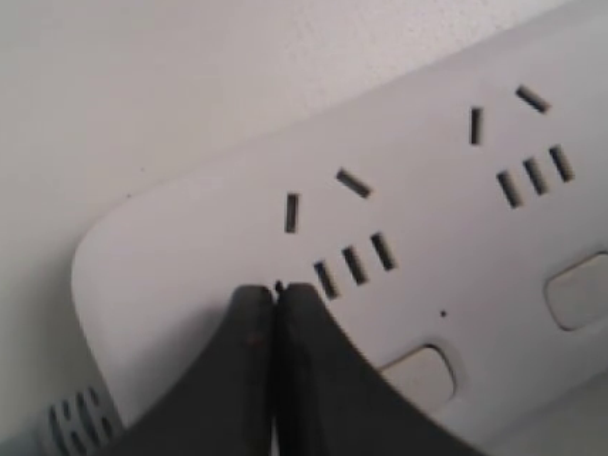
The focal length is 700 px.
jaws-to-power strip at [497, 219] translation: 4 cm to the right / 1 cm up / 3 cm forward
